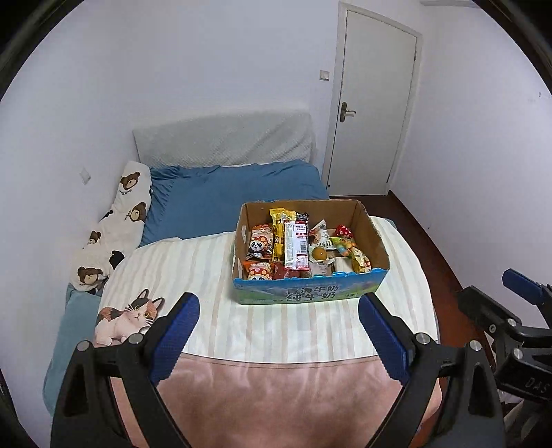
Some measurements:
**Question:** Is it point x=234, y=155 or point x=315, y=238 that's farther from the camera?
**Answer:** point x=234, y=155

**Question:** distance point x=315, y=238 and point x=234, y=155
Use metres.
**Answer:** 1.35 m

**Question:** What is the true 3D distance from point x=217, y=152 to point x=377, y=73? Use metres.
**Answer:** 1.58 m

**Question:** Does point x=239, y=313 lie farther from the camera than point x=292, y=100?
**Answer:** no

